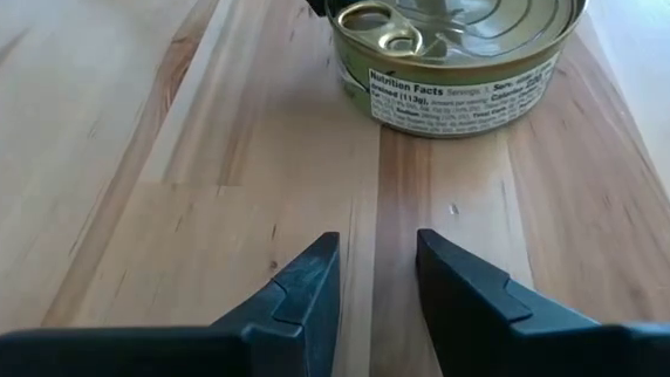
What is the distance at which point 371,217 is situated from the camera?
0.121 metres

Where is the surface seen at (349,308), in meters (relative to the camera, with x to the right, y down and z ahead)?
(0.004, 0.033, 0.107)

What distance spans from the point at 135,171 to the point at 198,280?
2.15 inches

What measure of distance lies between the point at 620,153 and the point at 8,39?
0.286 m

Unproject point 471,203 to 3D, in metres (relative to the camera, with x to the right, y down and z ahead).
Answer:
(0.043, 0.005, 0.119)

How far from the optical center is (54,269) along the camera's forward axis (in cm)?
12.5

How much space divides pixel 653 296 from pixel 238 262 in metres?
0.116

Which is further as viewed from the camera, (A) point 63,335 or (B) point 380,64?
(B) point 380,64

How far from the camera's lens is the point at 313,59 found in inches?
6.51

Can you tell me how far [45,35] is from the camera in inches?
7.95

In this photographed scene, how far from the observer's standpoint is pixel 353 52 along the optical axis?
4.96 inches

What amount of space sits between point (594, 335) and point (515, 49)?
100 millimetres

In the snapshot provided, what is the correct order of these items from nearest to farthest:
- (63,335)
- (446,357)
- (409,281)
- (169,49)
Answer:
(63,335) → (446,357) → (409,281) → (169,49)

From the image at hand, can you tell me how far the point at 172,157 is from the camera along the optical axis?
0.145 meters

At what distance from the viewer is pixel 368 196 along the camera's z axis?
0.411 feet

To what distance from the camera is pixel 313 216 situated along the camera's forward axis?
124 millimetres

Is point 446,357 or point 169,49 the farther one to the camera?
point 169,49
